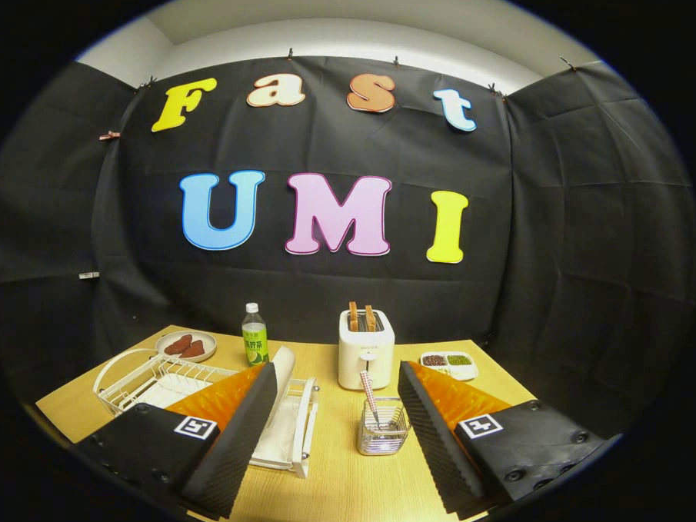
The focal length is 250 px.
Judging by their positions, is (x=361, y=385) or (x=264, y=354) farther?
(x=264, y=354)

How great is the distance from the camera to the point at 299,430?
0.283m

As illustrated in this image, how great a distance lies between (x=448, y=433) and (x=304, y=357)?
2.164 ft

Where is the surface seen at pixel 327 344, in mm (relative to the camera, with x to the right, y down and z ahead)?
(-64, 301, 747)

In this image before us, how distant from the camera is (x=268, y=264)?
78.1 centimetres

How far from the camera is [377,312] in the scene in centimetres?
64.7

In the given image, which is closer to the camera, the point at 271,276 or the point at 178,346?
the point at 178,346

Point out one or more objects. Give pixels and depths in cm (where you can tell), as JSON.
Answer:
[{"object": "white dish rack", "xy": [152, 378], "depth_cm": 39.6}, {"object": "toaster", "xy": [365, 348], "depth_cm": 48.0}, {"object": "plate", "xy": [283, 371]}, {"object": "bottle", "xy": [255, 337], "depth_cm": 53.1}, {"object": "wire basket", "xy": [384, 428]}, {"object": "spoon", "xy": [369, 394], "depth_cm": 34.8}]

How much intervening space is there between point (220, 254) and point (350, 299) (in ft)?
1.537

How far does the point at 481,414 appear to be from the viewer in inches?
2.86

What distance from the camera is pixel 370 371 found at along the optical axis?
1.590 ft

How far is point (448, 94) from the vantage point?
31.89 inches

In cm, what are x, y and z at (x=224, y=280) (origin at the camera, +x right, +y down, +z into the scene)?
(-41.2, 7.2, 77.3)

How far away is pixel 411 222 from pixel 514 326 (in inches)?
25.88

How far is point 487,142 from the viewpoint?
33.48 inches

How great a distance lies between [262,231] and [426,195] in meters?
0.576

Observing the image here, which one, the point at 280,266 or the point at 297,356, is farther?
the point at 280,266

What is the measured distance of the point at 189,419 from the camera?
0.060 meters
